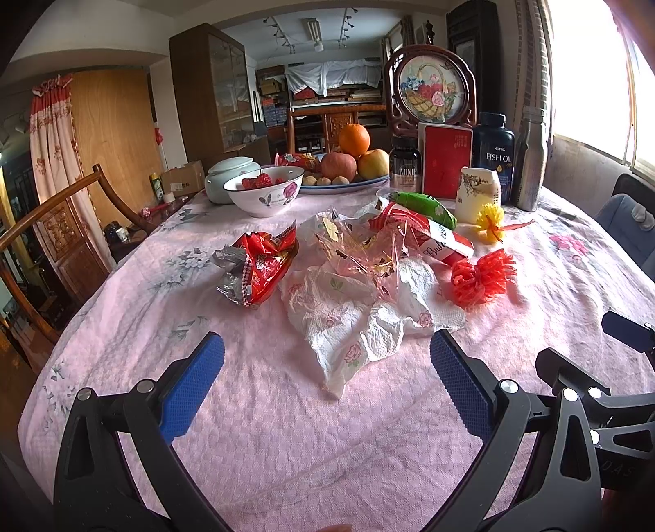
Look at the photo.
[request] Please compare pixel (138,265) and pixel (394,276) and say which is nearer to the camera.
a: pixel (394,276)
b: pixel (138,265)
[reply] a: pixel (394,276)
[request] how far away is pixel (218,342) from pixel (138,265)
a: 31.3 centimetres
b: 51.3 centimetres
[reply] a: 31.3 centimetres
[request] Next: pixel (247,399) or pixel (218,342), which is closer to the camera?
a: pixel (247,399)
b: pixel (218,342)
[reply] b: pixel (218,342)
